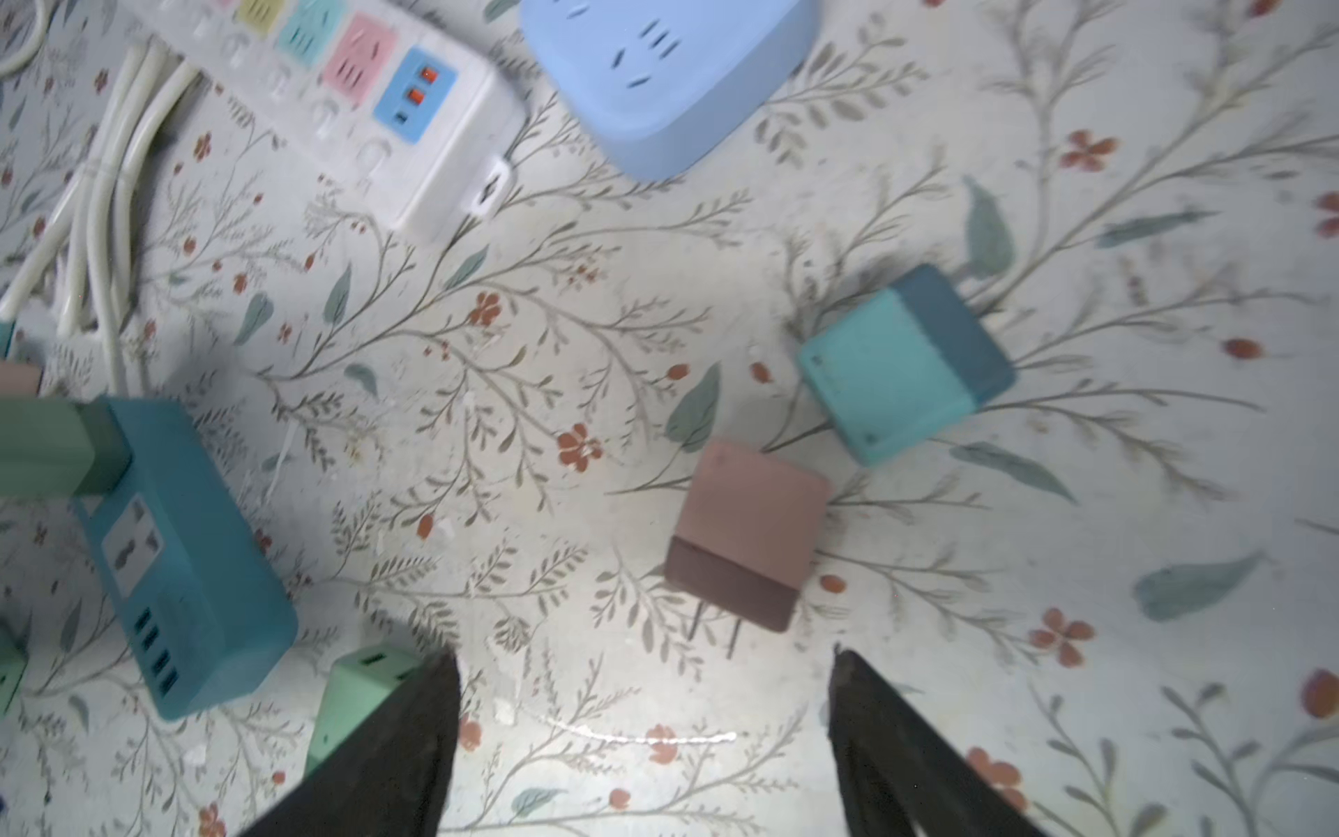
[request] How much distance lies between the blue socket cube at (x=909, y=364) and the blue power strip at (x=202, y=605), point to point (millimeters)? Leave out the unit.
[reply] 287
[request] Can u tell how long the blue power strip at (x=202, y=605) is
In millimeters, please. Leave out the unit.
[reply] 155
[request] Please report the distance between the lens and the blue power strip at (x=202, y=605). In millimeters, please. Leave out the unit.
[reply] 201
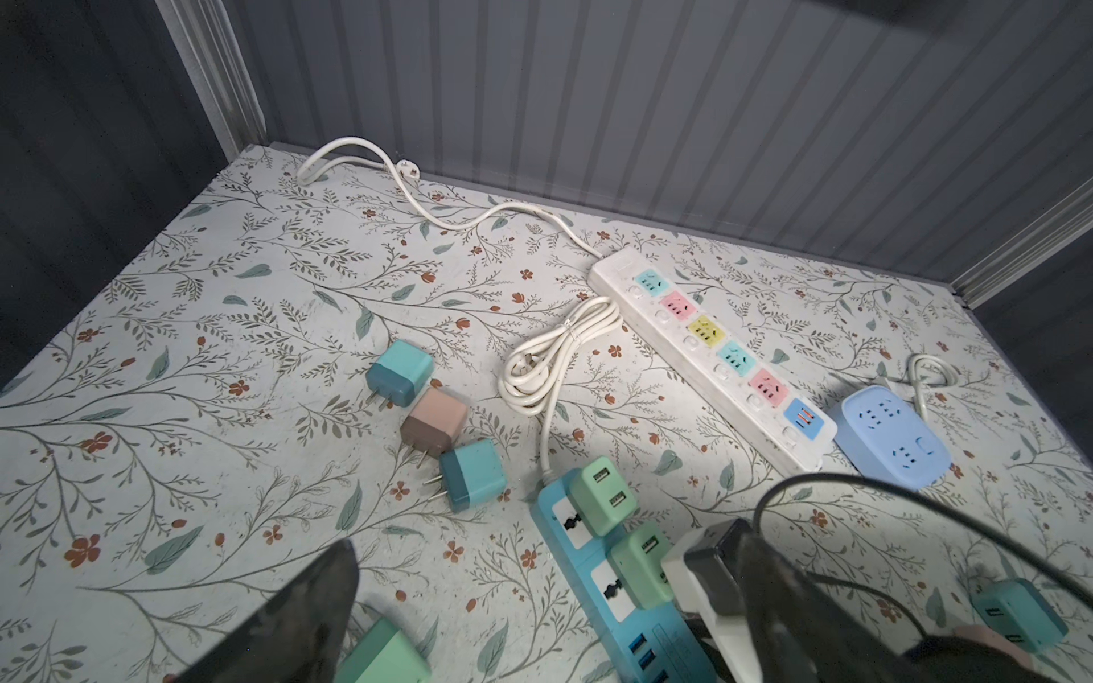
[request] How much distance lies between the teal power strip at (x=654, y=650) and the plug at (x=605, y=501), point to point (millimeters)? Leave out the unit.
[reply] 97
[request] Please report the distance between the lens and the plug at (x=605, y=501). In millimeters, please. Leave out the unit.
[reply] 260
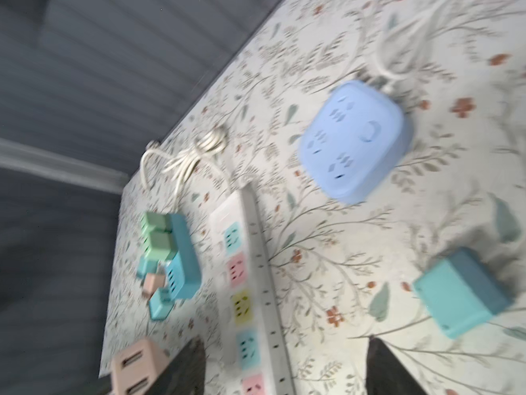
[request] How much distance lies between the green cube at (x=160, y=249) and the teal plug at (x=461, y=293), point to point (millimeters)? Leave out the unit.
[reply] 412
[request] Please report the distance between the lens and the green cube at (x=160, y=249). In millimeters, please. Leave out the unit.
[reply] 435
